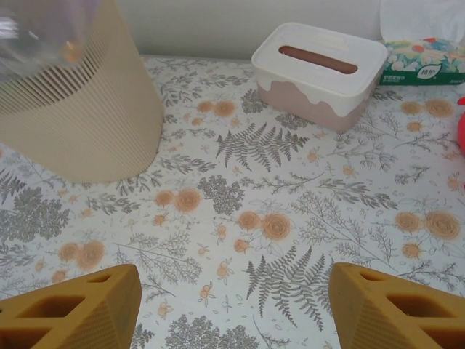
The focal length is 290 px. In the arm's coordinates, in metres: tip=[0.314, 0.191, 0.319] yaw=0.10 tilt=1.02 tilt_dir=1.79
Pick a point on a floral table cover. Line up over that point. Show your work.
Floral table cover: at (240, 219)
Going straight down, the gripper lands at: (283, 330)
Error right in the picture ≈ -0.051 m
Error up in the picture ≈ 0.149 m
Picture right, in the arm's axes = (cos(yaw), sin(yaw)) = (cos(0.10), sin(0.10)) = (0.995, 0.100)
Picture up, in the arm's axes = (-sin(yaw), cos(yaw)) = (-0.100, 0.995)
Move = error right · picture right + error up · picture up = -0.051 · (0.995, 0.100) + 0.149 · (-0.100, 0.995) = (-0.066, 0.143) m
Target = tip + move = (0.314, 0.191) + (-0.066, 0.143) = (0.248, 0.334) m
Length of the move = √((-0.066)² + 0.143²) = 0.157 m
Lined up to begin with (within 0.02 m)? 0.157 ≥ 0.02, so no
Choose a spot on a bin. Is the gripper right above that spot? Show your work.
Bin: at (81, 109)
Going straight down, the gripper lands at: (283, 330)
Error right in the picture ≈ -0.212 m
Error up in the picture ≈ 0.229 m
Picture right, in the arm's axes = (cos(yaw), sin(yaw)) = (cos(0.10), sin(0.10)) = (0.995, 0.100)
Picture up, in the arm's axes = (-sin(yaw), cos(yaw)) = (-0.100, 0.995)
Move = error right · picture right + error up · picture up = -0.212 · (0.995, 0.100) + 0.229 · (-0.100, 0.995) = (-0.234, 0.207) m
Target = tip + move = (0.314, 0.191) + (-0.234, 0.207) = (0.080, 0.398) m
Length of the move = √((-0.234)² + 0.207²) = 0.312 m
Lined up (within 0.02 m)? 0.312 ≥ 0.02, so no
